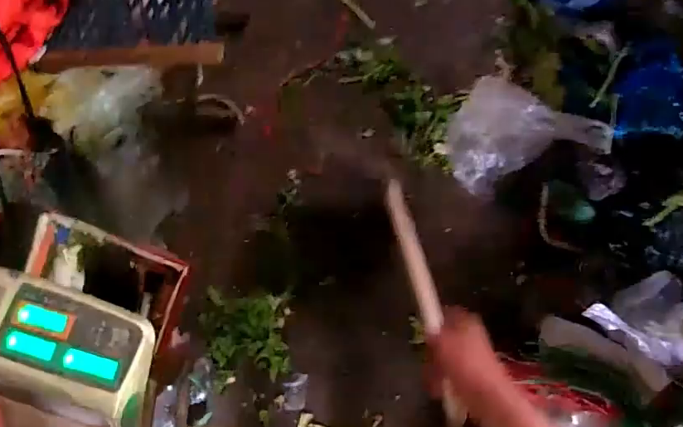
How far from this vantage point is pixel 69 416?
408 millimetres

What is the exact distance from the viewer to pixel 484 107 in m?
1.012

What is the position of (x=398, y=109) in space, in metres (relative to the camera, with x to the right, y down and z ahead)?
(0.119, -0.219, 1.050)

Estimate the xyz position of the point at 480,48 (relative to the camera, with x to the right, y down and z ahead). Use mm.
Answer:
(301, -368, 1050)

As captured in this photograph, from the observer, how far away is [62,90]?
75.6 centimetres

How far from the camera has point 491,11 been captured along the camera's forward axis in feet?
3.491

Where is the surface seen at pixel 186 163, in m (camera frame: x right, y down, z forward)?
(-0.298, -0.102, 0.954)

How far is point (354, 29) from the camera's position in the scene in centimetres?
107.2

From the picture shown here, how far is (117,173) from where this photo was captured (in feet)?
2.889

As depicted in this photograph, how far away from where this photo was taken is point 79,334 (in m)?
0.458

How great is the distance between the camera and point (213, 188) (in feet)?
3.178

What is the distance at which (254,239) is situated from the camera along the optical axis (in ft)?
3.262
